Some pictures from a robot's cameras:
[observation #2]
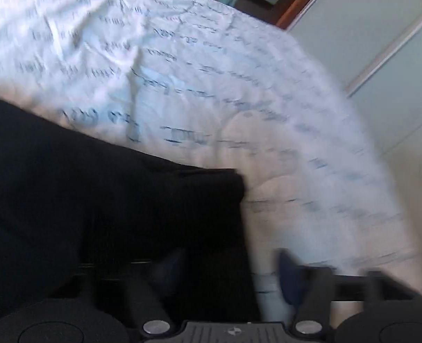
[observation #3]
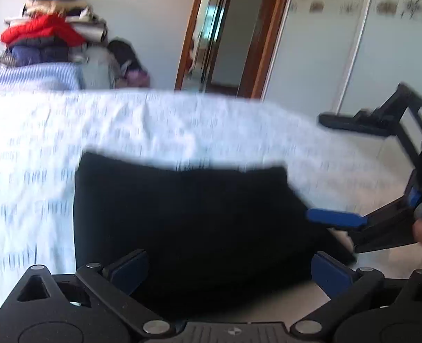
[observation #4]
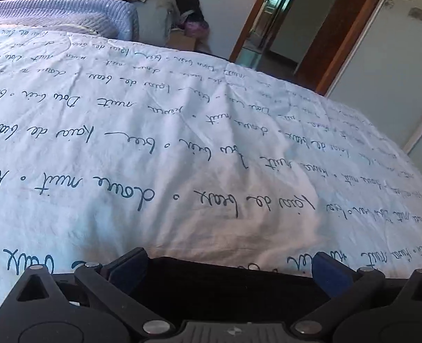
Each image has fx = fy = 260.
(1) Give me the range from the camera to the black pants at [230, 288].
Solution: 13.7 centimetres
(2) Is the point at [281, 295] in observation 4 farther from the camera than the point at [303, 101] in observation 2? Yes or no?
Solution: no
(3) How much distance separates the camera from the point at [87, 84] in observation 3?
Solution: 177.6 centimetres
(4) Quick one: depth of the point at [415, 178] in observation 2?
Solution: 55.0 centimetres
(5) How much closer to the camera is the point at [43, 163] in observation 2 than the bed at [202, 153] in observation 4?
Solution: 12.7 centimetres
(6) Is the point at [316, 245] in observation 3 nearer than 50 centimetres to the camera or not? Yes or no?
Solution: yes
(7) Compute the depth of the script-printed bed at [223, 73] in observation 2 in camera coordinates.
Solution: 31.2 centimetres
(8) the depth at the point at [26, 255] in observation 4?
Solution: 11.8 centimetres
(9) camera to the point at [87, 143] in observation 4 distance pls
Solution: 20.6 centimetres
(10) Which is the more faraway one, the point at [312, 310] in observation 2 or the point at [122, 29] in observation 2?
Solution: the point at [122, 29] in observation 2
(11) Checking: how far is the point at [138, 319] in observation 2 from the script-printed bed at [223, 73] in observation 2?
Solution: 30.2 centimetres
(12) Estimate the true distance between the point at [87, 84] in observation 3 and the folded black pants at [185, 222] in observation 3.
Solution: 196.9 centimetres
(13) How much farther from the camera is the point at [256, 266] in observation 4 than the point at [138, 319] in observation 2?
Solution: 10.7 centimetres
